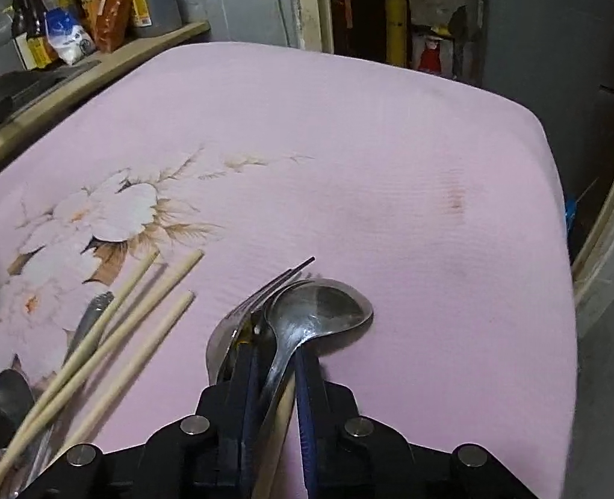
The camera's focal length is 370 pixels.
viewer distance to pixel (449, 276) ... 15.7cm
pixel (47, 250) ↔ pixel (257, 195) distance ... 14.0cm
pixel (527, 418) depth ... 10.7cm
depth at pixel (186, 304) ... 16.2cm
pixel (312, 15) range from camera ... 61.9cm
sensor-to-pixel (47, 250) distance ... 19.4cm
